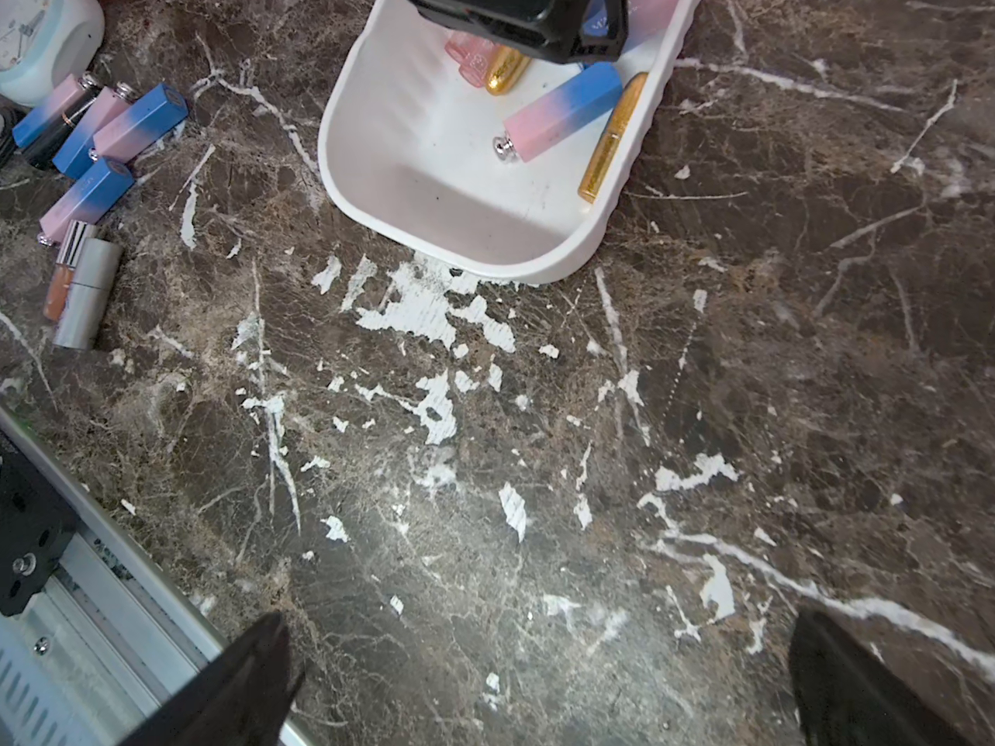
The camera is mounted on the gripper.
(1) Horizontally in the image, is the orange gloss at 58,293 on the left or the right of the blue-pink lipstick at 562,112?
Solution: Left
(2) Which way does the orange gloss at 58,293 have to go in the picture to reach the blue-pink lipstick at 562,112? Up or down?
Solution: Up
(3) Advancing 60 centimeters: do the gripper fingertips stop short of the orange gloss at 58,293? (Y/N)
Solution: N
